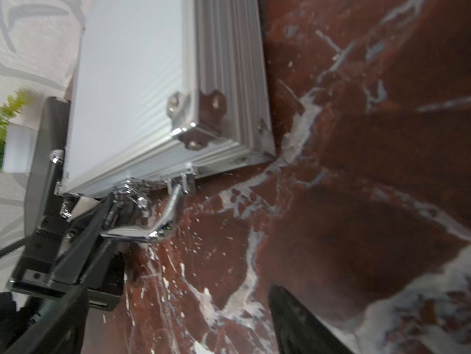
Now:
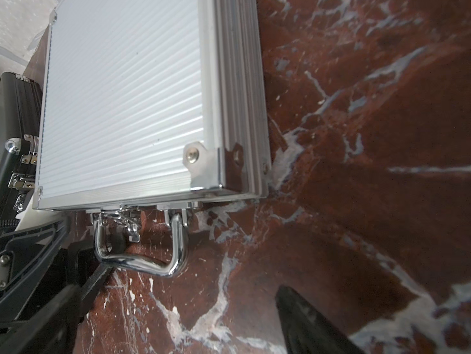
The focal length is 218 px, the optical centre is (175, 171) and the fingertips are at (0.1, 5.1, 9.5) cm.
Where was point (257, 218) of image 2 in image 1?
[280, 188]
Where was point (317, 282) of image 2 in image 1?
[349, 243]
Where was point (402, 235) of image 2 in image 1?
[442, 177]
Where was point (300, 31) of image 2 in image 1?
out of view
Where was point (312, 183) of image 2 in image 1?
[334, 141]
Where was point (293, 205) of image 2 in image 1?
[316, 167]
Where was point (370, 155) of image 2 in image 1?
[395, 98]
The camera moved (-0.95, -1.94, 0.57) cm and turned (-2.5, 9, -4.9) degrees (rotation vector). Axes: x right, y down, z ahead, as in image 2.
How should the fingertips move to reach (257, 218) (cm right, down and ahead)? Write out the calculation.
Same point in image 1: (280, 188)
Lens distortion: small
Without the rotation = (280, 188) rotated by (2.5, -9, 4.9) degrees = (239, 185)
Parallax in y = 185 - 218 = -33 px
Pixels from centre = 185 - 171 = 14 px
Depth = (focal length * move down - pixels from centre * move ahead) / parallax = (218 * (-1.94) - 14 * 0.57) / (-33) = (-422.92 - 7.98) / (-33) = -430.9 / (-33) = 13.1 cm
Right of the camera = (x - centre x) * depth / focal length = (257 - 175) * 13.1 / 218 = 4.9 cm
Down from the camera = (y - centre y) * depth / focal length = (218 - 171) * 13.1 / 218 = 2.8 cm
From the fingertips = (right, down, depth) - fingertips = (4.9, 2.8, 13.1) - (0.1, 5.1, 9.5) = (4.8, -2.3, 3.6) cm
Between the fingers? no
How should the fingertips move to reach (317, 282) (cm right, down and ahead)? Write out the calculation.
Same point in image 1: (349, 243)
Lens distortion: small
Without the rotation = (349, 243) rotated by (2.5, -9, 4.9) degrees = (292, 238)
Parallax in y = 238 - 282 = -44 px
Pixels from centre = 238 - 171 = 67 px
Depth = (focal length * move down - pixels from centre * move ahead) / parallax = (218 * (-1.94) - 67 * 0.57) / (-44) = (-422.92 - 38.19) / (-44) = -461.11 / (-44) = 10.5 cm
Right of the camera ≈ 6.9 cm
Down from the camera ≈ 5.0 cm
From the fingertips = (right, down, depth) - fingertips = (6.9, 5.0, 10.5) - (0.1, 5.1, 9.5) = (6.8, -0.1, 1.0) cm
Between the fingers? no
